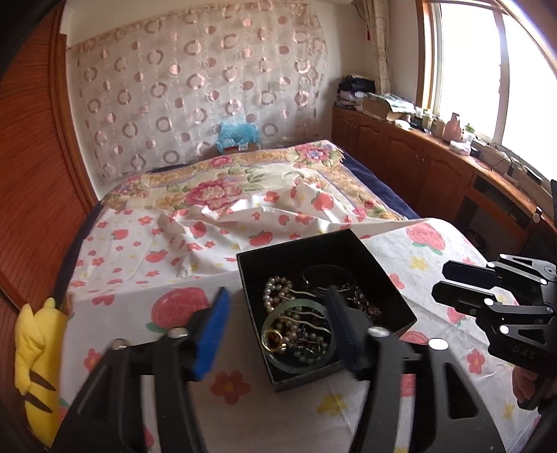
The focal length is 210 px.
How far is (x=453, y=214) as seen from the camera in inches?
38.03

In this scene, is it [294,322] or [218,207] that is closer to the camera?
[294,322]

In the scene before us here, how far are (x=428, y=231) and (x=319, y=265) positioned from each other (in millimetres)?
226

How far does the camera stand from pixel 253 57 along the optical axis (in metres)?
1.306

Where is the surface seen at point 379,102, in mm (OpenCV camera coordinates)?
(769, -1017, 1259)

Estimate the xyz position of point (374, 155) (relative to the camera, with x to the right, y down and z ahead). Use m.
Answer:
(0.777, -0.662, 1.519)

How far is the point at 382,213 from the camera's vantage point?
2.593 ft

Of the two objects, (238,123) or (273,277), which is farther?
(238,123)

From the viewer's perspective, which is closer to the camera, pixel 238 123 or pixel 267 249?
pixel 267 249

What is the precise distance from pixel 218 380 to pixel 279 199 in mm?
752

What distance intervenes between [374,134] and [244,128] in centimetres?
109.5

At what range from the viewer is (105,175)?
4.738ft

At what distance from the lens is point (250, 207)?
80.0 centimetres

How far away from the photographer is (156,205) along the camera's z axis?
34.36 inches

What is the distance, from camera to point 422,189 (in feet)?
3.803

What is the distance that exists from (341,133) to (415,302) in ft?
6.575

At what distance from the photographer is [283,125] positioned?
1780 mm

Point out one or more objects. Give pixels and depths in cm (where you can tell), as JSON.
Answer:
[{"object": "sheer circle-pattern curtain", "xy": [195, 80], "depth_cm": 129.4}, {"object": "soft fruit-and-flower print cloth", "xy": [432, 244], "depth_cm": 28.2}, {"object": "smooth green bangle", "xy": [279, 359]}]
